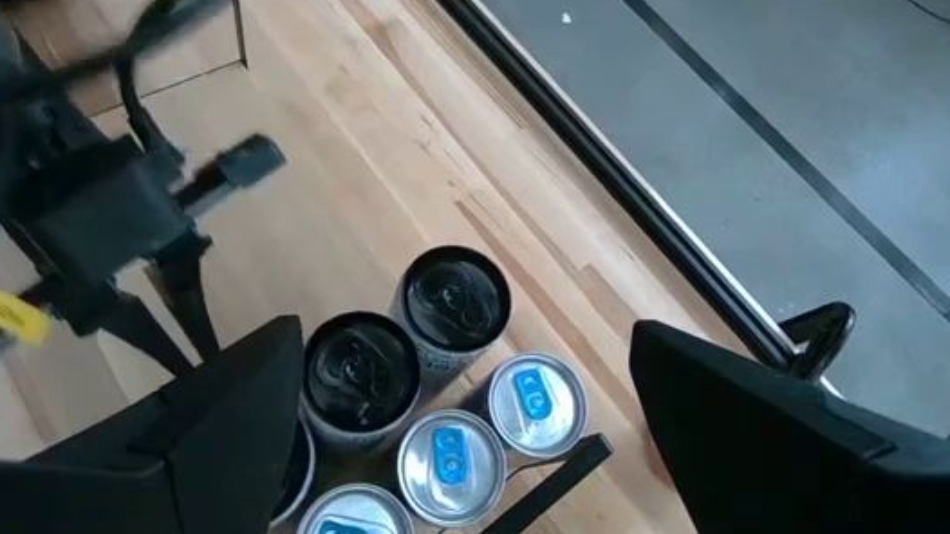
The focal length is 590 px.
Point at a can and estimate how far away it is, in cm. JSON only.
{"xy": [356, 529], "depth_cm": 25.3}
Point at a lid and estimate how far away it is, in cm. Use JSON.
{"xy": [448, 462], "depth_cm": 27.0}
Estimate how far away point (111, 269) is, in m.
0.233
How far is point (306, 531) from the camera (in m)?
0.251
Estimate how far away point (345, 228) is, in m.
0.459
